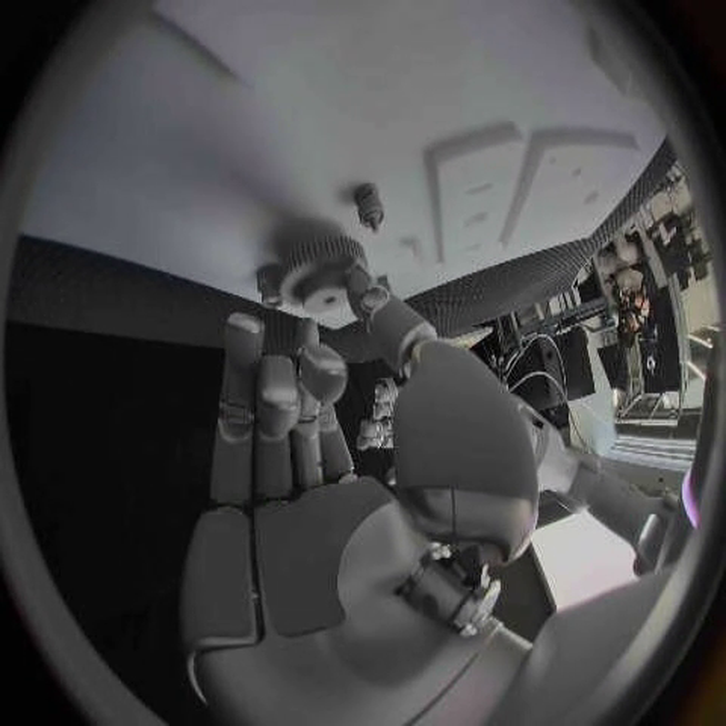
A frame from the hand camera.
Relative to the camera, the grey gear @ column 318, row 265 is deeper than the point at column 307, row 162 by 4.4 cm.
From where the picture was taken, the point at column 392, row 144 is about 7.1 cm away.
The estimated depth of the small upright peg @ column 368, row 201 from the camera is 9.1 cm.
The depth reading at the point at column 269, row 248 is 11.6 cm.
